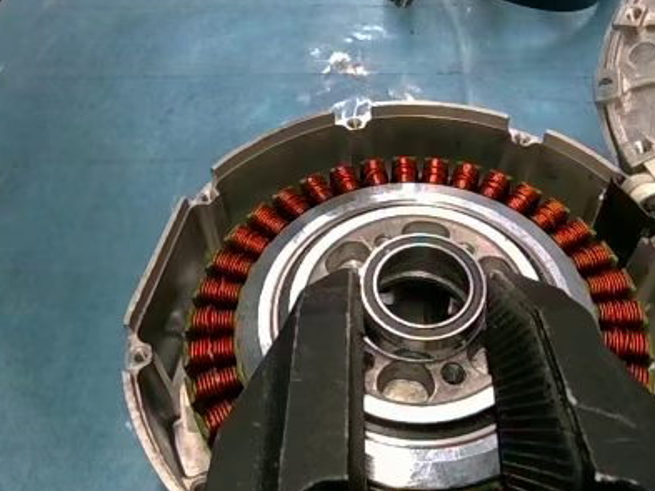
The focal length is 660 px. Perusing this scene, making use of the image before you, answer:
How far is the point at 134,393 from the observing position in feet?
0.323

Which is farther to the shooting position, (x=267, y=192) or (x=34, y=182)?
(x=34, y=182)

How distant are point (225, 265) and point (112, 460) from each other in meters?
0.045

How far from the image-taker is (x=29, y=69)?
0.684 feet

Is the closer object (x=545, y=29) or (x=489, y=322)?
(x=489, y=322)

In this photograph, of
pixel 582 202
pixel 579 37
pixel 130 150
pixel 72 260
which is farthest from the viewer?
pixel 579 37

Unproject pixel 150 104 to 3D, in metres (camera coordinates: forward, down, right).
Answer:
(0.195, -0.042, -0.052)

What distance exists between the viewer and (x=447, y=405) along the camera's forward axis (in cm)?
9.8

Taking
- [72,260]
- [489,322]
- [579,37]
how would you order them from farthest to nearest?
[579,37], [72,260], [489,322]

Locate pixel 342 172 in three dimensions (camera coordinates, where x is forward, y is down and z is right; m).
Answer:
(0.134, -0.015, 0.003)

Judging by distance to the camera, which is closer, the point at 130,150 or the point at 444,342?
the point at 444,342

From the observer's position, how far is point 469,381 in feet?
0.330

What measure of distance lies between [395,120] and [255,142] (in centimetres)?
2.9

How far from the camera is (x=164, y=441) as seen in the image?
102 millimetres

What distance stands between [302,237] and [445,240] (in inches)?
1.08

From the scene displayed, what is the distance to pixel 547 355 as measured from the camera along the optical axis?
75mm

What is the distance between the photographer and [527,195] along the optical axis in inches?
5.02

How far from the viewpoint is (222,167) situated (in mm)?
127

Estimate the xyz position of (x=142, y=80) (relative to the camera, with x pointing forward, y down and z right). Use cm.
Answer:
(20.2, -5.1, -5.7)

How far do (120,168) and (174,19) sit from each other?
0.071 m

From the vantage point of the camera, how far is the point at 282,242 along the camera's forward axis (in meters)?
0.123

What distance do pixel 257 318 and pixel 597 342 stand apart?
0.057 m

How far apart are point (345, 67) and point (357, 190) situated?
84mm
